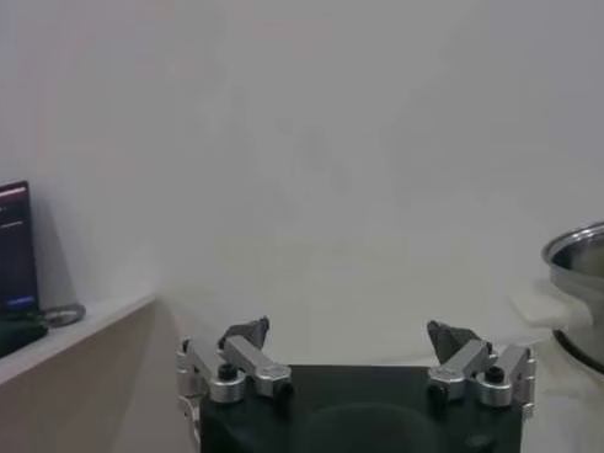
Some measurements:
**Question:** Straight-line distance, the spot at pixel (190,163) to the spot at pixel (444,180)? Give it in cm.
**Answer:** 44.7 centimetres

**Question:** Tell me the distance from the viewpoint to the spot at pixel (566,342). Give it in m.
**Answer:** 0.318 metres

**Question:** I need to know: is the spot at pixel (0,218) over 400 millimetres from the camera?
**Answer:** yep

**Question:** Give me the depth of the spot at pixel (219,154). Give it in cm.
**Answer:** 73.0 centimetres

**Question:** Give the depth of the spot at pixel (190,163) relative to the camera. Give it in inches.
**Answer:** 29.3 inches

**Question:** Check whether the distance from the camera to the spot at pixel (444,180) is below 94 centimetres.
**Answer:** yep

